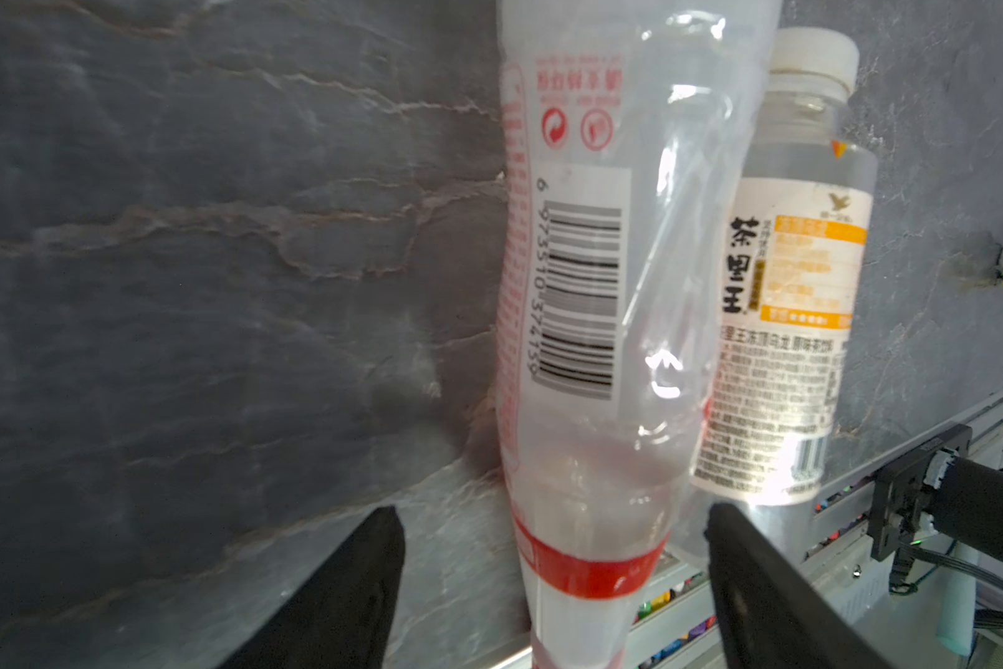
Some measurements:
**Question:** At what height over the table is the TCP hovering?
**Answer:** 4 centimeters

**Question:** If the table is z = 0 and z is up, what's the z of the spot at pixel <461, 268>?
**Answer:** 0 centimeters

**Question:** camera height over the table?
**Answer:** 11 centimeters

